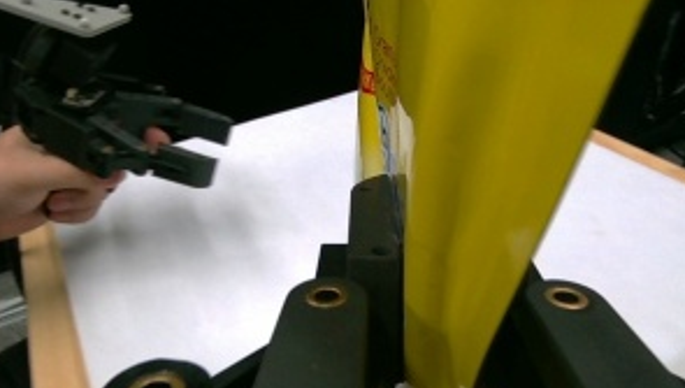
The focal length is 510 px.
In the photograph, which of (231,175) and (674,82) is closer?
(231,175)

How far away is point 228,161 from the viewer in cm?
53.8

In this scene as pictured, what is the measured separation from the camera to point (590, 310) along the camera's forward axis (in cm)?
7.1

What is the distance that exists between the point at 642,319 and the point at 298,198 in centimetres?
29.3

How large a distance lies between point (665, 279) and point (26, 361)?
491 mm

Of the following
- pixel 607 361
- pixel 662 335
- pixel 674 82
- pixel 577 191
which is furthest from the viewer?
pixel 674 82

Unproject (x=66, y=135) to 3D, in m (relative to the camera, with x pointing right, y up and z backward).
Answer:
(-0.173, 0.036, -0.326)

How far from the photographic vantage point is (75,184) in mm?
354

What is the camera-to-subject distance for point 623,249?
377 millimetres

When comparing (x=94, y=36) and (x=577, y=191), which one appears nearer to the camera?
(x=94, y=36)

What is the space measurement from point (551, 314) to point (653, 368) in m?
0.015

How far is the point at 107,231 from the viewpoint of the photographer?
452 millimetres

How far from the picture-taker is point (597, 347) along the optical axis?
6.2 centimetres

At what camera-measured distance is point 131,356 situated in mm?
335

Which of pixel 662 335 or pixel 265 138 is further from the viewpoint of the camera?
pixel 265 138

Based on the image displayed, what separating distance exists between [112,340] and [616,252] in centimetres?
37.1

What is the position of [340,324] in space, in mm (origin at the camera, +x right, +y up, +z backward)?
(0, -18, -70)

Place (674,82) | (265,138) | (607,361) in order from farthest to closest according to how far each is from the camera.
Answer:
(674,82) → (265,138) → (607,361)

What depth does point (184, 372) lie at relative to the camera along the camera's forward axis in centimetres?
6.3

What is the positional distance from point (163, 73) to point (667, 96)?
1600mm

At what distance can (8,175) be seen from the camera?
342 millimetres

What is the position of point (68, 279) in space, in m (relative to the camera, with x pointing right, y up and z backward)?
(-0.213, -0.067, -0.405)

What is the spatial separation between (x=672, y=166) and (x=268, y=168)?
15.61 inches
